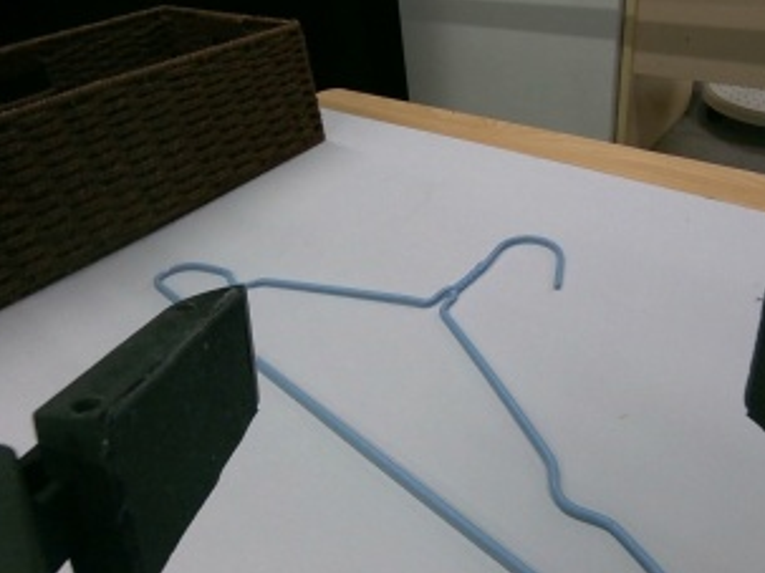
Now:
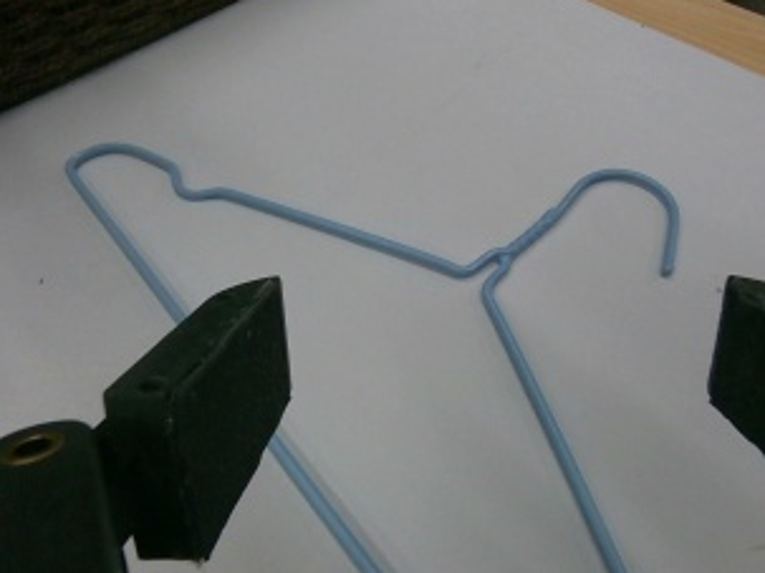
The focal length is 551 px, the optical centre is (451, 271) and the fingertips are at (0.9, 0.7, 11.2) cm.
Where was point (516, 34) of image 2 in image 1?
[450, 171]
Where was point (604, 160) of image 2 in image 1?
[513, 231]
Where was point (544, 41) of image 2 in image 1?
[469, 173]
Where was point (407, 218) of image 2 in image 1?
[386, 279]
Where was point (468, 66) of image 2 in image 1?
[419, 193]
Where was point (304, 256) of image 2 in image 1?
[319, 310]
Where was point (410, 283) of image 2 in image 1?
[392, 314]
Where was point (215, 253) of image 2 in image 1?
[261, 315]
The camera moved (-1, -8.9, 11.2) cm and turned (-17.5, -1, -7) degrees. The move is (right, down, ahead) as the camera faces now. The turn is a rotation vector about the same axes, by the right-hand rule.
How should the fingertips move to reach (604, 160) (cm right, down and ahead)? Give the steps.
In image 1: (513, 231)
Lens distortion: small
With the camera's turn undone = (513, 231) rotated by (17.5, 1, 7) degrees = (543, 62)
Shift in y = 62 − 160 = -98 px
Pixels from centre = 62 − 271 = -209 px
Depth = (focal length × move down − pixels from centre × move ahead) ÷ shift = (551 × (-8.9) − (-209) × 11.2) ÷ (-98) = (-4903.9 − (-2340.8)) ÷ (-98) = -2563.1 ÷ (-98) = 26.2 cm
Right of the camera = (x − centre x) × depth ÷ focal length = (604 − 451) × 26.2 ÷ 551 = 7.3 cm
Down from the camera = (y − centre y) × depth ÷ focal length = (160 − 271) × 26.2 ÷ 551 = -5.3 cm
From the fingertips = (right, down, depth) − fingertips = (7.3, -5.3, 26.2) − (0.9, 0.7, 11.2) = (6.4, -6.0, 15.0) cm
Between the fingers? no
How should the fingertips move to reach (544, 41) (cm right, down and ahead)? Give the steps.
In image 1: (469, 173)
Lens distortion: small
With the camera's turn undone = (469, 173) rotated by (17.5, 1, 7) degrees = (505, -13)
Shift in y = -13 − 41 = -54 px
Pixels from centre = -13 − 271 = -284 px
Depth = (focal length × move down − pixels from centre × move ahead) ÷ shift = (551 × (-8.9) − (-284) × 11.2) ÷ (-54) = (-4903.9 − (-3180.8)) ÷ (-54) = -1723.1 ÷ (-54) = 31.9 cm
Right of the camera = (x − centre x) × depth ÷ focal length = (544 − 451) × 31.9 ÷ 551 = 5.4 cm
Down from the camera = (y − centre y) × depth ÷ focal length = (41 − 271) × 31.9 ÷ 551 = -13.3 cm
From the fingertips = (right, down, depth) − fingertips = (5.4, -13.3, 31.9) − (0.9, 0.7, 11.2) = (4.5, -14.0, 20.7) cm
Between the fingers? no
